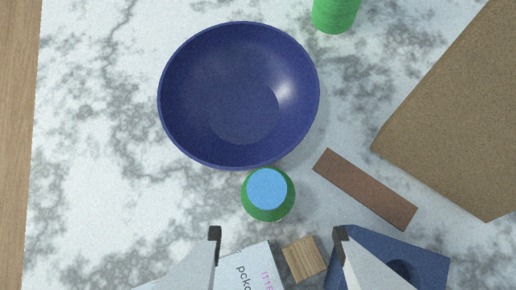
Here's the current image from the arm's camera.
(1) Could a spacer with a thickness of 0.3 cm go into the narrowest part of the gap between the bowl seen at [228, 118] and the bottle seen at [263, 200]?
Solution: Yep.
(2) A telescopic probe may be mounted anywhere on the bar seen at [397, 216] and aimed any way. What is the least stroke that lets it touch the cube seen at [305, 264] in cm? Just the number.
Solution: 6.0
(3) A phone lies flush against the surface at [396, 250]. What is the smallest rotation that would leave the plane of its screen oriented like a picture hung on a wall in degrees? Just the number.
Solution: 90
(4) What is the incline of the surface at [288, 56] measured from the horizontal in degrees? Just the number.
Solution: 62
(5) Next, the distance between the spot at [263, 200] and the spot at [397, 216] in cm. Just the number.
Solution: 17.0
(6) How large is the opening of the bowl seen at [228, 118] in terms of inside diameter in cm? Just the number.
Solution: 16.0
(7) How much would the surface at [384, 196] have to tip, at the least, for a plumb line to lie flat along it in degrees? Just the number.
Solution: 90
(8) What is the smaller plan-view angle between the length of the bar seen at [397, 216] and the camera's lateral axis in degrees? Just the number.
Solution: 37
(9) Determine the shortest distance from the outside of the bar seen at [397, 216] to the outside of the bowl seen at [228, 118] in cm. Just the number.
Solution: 3.8
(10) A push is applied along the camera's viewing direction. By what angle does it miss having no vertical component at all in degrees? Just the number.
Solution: 74
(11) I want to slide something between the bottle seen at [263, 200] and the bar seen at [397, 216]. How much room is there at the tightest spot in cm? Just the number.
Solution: 3.6
